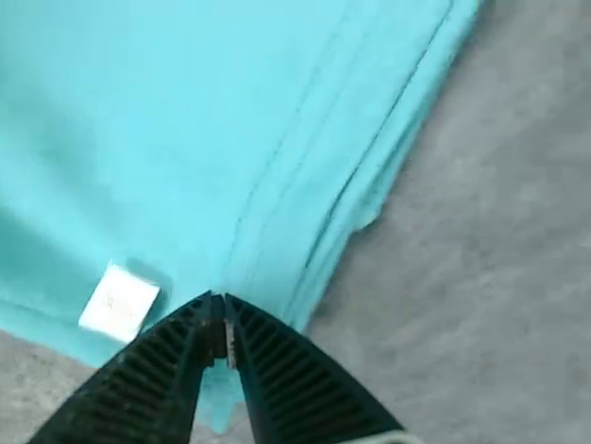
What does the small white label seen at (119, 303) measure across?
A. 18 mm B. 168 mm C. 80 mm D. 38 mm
A. 18 mm
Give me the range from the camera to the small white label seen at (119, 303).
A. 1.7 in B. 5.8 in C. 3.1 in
B. 5.8 in
